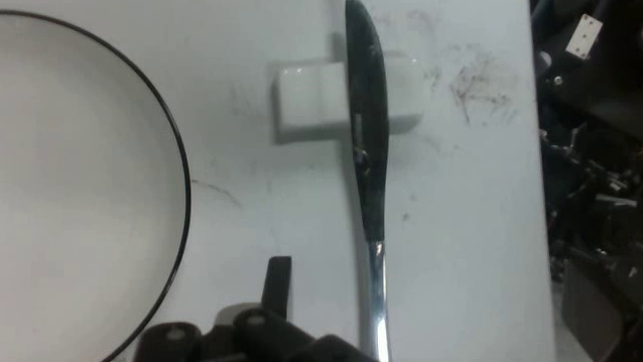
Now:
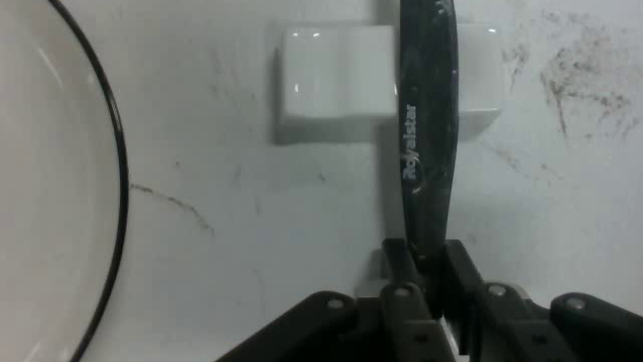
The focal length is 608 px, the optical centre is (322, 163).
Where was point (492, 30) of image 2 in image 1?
[414, 60]
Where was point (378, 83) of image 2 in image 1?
[341, 100]
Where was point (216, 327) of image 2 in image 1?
[247, 267]
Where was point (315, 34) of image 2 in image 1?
[298, 70]
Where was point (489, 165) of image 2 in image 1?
[420, 148]
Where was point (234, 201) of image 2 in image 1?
[252, 184]
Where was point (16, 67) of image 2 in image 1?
[103, 106]
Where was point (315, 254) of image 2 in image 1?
[309, 215]
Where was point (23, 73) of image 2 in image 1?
[108, 109]
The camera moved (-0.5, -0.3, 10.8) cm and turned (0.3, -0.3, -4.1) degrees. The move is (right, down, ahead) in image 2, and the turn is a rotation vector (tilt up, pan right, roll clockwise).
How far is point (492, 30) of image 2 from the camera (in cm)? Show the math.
In image 1: (414, 60)
Lens distortion: small
Without the rotation = (414, 60) rotated by (-0.3, 0.3, 4.1) degrees = (424, 70)
Disparity in x = 424 − 492 = -68 px
Pixels from centre = 424 − 322 = 102 px
Depth = (focal length × move right − pixels from centre × move ahead) ÷ disparity = (608 × (-0.5) − 102 × 10.8) ÷ (-68) = (-304 − 1101.6) ÷ (-68) = -1405.6 ÷ (-68) = 20.7 cm
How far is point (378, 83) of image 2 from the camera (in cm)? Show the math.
In image 1: (341, 100)
Lens distortion: small
Without the rotation = (341, 100) rotated by (-0.3, 0.3, 4.1) degrees = (349, 105)
Disparity in x = 349 − 378 = -29 px
Pixels from centre = 349 − 322 = 27 px
Depth = (focal length × move right − pixels from centre × move ahead) ÷ disparity = (608 × (-0.5) − 27 × 10.8) ÷ (-29) = (-304 − 291.6) ÷ (-29) = -595.6 ÷ (-29) = 20.5 cm
